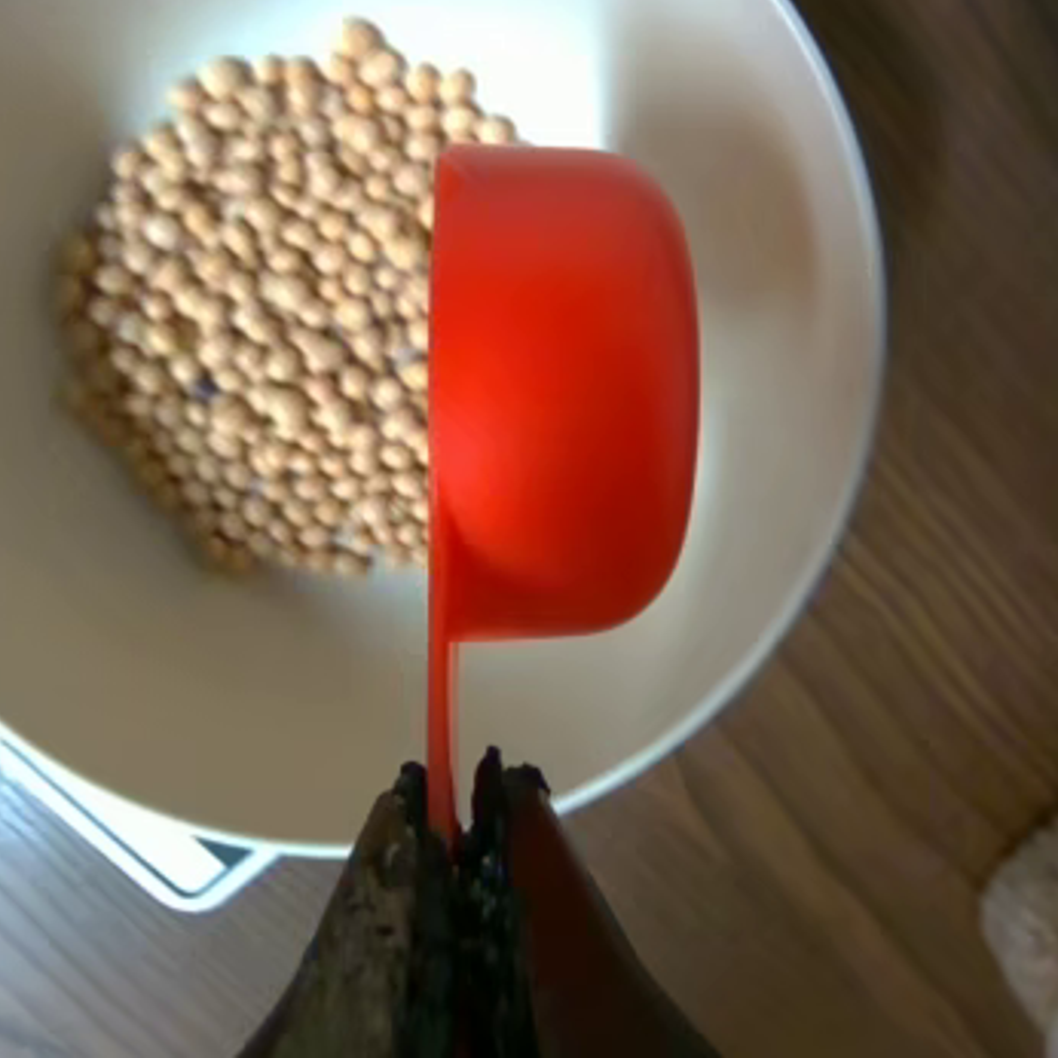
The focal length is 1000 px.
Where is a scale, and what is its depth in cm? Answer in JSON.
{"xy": [191, 873], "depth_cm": 26.5}
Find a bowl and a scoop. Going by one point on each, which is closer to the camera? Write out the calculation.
Bowl: pixel (212, 689), depth ≈ 19.6 cm
Scoop: pixel (567, 307), depth ≈ 9.5 cm
Compare the depths: 9.5 < 19.6
Closer to the camera: scoop
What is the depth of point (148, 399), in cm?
20.8
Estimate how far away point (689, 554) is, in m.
0.189
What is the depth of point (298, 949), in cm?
29.0
